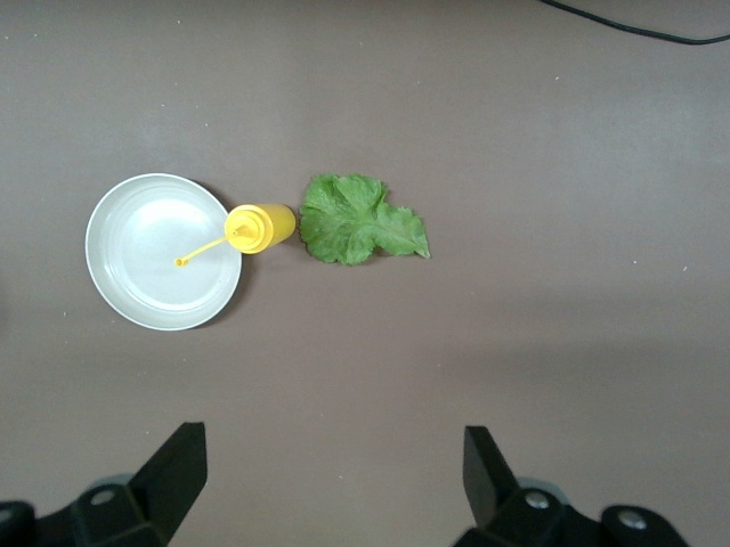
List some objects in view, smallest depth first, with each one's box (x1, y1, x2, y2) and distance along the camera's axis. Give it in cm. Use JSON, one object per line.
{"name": "yellow squeeze bottle", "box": [175, 204, 295, 267], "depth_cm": 41.4}
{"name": "green lettuce leaf", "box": [300, 174, 430, 266], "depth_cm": 55.0}
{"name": "white plate", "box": [86, 173, 242, 330], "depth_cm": 56.5}

